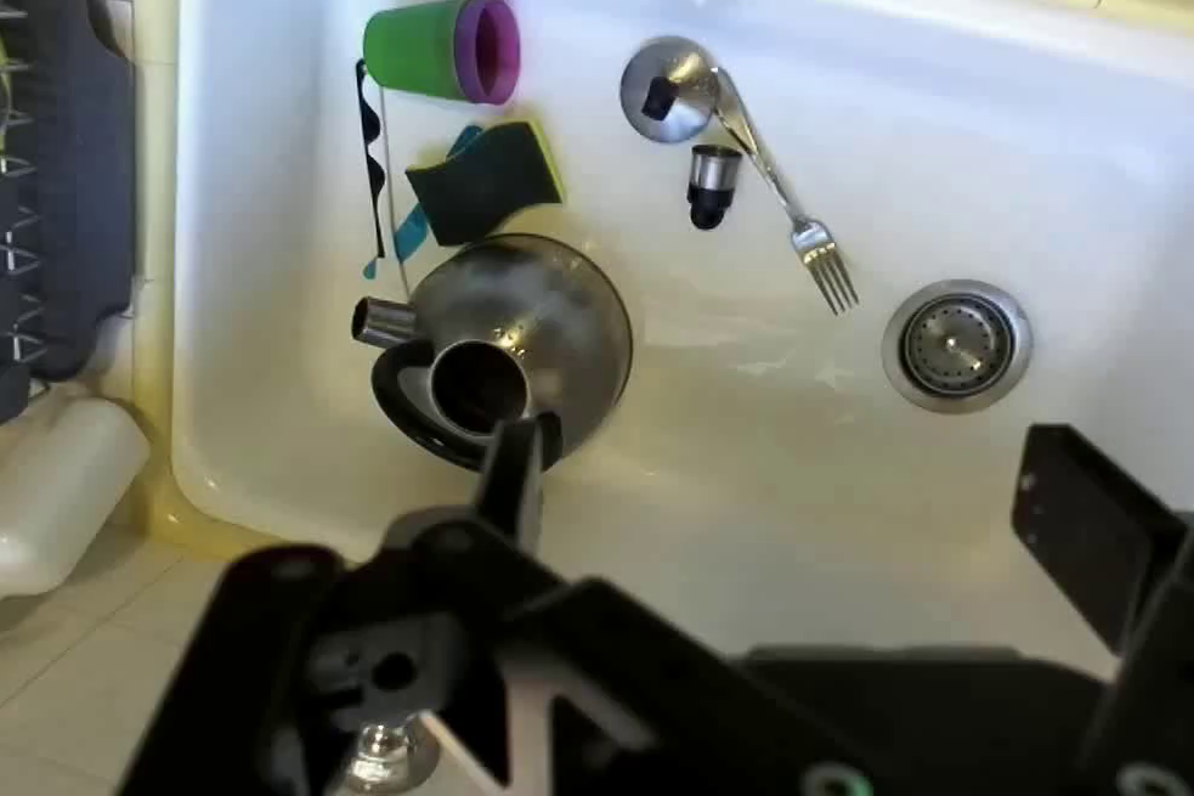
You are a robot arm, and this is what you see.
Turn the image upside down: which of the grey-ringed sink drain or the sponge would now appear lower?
The sponge
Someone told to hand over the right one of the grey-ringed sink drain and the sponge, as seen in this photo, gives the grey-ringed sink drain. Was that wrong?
No
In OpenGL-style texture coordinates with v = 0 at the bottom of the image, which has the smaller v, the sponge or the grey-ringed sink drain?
The grey-ringed sink drain
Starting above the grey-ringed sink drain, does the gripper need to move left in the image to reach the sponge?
Yes
